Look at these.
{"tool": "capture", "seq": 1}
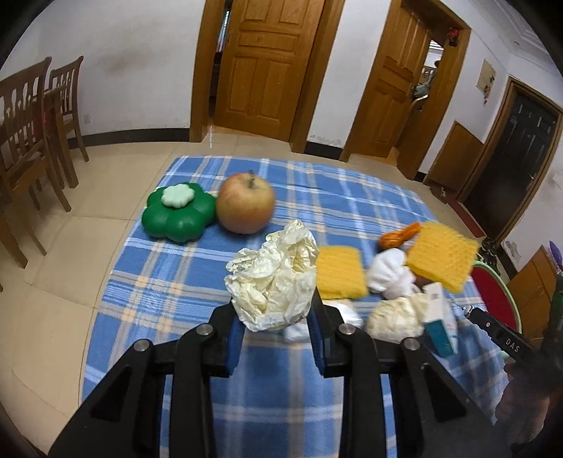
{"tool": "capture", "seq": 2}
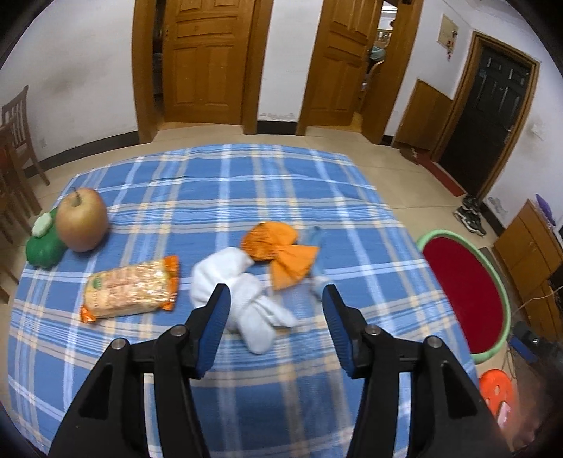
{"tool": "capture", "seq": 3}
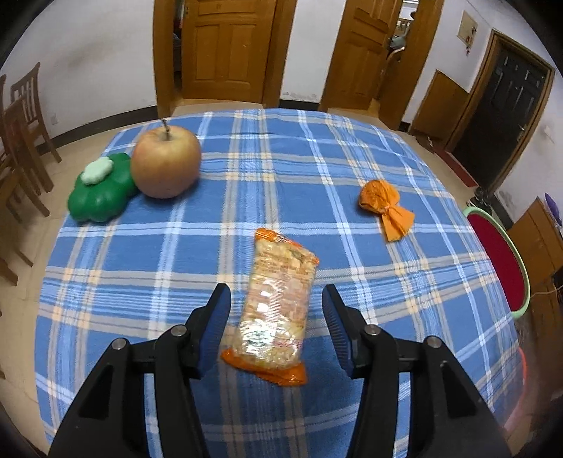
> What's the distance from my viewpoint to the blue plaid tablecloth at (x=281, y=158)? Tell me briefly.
Somewhere near 9.5 inches.
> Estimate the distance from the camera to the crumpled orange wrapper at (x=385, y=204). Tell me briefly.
It's 7.9 inches away.
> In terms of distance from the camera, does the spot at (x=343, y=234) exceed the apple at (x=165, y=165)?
Yes
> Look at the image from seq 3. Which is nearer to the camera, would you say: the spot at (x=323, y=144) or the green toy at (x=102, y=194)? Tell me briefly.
The green toy at (x=102, y=194) is closer.
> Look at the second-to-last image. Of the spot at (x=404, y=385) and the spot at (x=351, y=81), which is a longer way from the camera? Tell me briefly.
The spot at (x=351, y=81) is more distant.
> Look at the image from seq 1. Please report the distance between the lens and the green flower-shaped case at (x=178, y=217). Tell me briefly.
Depth: 8.4 inches.
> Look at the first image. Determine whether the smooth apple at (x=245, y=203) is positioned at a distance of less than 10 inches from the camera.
Yes
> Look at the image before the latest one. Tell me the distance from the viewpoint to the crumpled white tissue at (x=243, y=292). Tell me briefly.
Depth: 5.5 inches.
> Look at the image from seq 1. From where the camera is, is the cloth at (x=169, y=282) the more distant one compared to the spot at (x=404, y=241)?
No
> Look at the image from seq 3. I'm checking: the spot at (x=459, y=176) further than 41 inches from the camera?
Yes
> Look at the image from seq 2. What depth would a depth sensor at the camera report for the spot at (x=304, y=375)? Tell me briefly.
5.5 inches from the camera.
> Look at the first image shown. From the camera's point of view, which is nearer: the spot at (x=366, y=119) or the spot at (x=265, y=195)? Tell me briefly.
Should be the spot at (x=265, y=195).
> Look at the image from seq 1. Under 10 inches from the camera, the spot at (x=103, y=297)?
Yes
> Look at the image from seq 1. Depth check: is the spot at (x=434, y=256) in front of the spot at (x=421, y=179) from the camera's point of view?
Yes
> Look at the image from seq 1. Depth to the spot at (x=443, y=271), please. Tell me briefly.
The depth is 7.1 inches.
